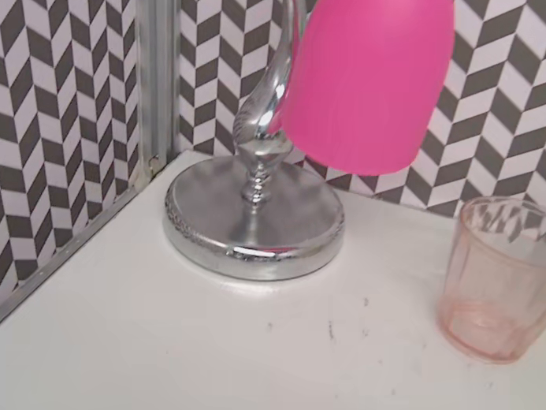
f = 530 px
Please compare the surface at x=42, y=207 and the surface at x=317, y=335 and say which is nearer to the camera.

The nearer one is the surface at x=317, y=335.

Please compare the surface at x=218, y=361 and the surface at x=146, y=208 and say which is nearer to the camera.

The nearer one is the surface at x=218, y=361.

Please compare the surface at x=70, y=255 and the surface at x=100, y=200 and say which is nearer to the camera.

The nearer one is the surface at x=70, y=255.

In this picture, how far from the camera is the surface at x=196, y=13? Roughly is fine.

50 centimeters.

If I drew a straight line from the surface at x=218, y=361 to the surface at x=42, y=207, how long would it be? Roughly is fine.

Just about 21 centimeters.

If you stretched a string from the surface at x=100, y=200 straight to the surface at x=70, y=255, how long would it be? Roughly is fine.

About 15 centimeters.

